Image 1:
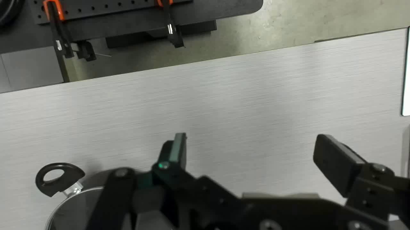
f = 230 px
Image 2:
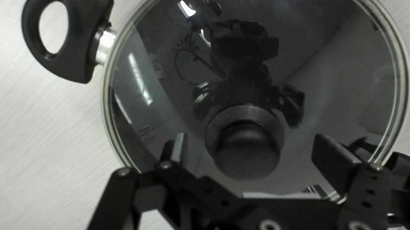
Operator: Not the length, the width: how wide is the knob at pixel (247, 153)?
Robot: 4 cm
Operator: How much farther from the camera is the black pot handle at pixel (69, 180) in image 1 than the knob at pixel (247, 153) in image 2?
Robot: 27 cm
